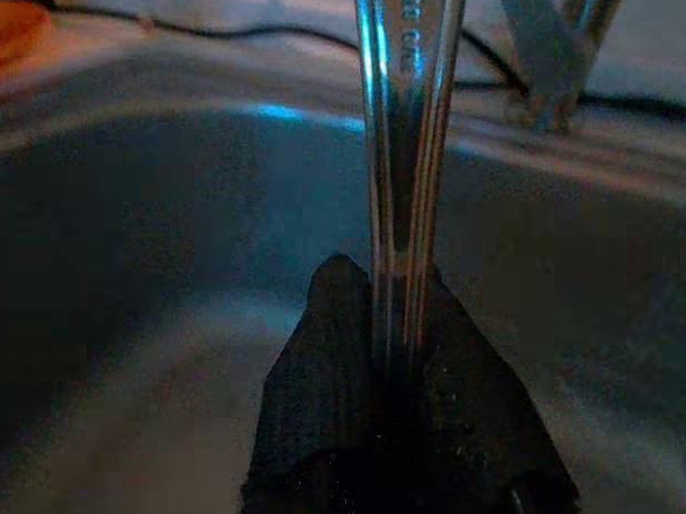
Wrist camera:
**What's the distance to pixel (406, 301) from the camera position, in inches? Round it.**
Around 3 inches.

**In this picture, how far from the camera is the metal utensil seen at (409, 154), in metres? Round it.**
The camera is 0.06 metres from the metal utensil seen at (409, 154).

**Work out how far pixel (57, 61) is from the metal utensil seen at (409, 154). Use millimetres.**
I'd say 298 millimetres.

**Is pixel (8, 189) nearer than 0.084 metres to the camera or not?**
no

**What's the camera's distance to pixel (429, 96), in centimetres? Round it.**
Estimated at 6 centimetres.

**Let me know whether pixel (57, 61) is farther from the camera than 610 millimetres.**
no

